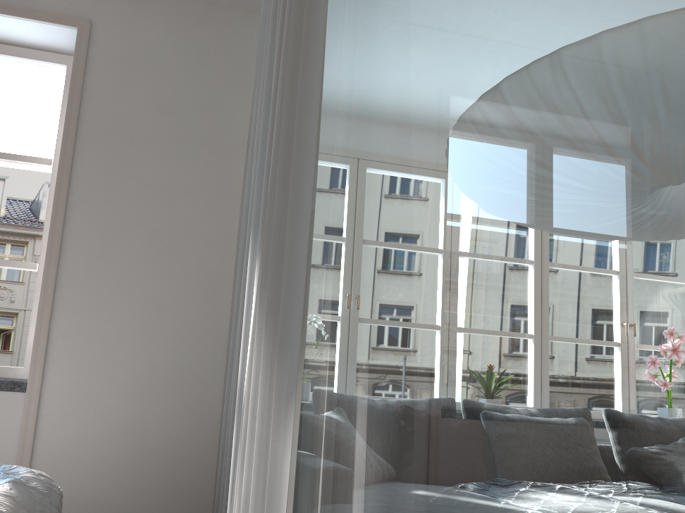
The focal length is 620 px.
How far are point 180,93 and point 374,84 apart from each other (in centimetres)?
220

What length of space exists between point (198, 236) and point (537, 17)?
254 cm

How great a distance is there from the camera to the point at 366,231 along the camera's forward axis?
1.07 m

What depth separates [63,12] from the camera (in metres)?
3.06

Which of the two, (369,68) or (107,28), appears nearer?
(369,68)

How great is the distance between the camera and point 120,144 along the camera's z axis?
2973 mm

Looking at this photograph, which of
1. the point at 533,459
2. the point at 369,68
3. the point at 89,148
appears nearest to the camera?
the point at 533,459

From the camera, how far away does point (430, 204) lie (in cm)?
78

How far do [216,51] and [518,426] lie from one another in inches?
120

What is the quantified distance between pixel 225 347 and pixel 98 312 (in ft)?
1.91

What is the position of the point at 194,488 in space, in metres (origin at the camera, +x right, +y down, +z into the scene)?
(-0.66, 1.03, 2.69)

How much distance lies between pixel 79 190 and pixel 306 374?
1.89 metres

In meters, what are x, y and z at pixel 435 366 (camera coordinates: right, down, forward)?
(0.10, 0.12, 0.70)

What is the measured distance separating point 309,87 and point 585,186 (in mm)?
920

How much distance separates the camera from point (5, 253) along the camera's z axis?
57358mm

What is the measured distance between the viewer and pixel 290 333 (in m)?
1.16

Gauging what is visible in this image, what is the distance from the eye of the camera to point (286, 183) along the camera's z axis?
4.10ft

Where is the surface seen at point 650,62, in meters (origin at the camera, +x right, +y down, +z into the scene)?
(0.20, -0.12, 0.41)

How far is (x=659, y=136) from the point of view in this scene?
0.39 meters

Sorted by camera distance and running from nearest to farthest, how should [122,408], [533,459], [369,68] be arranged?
[533,459] → [369,68] → [122,408]

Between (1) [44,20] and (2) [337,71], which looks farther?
(1) [44,20]

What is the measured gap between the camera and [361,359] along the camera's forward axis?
100cm

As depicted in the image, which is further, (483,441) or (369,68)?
(369,68)
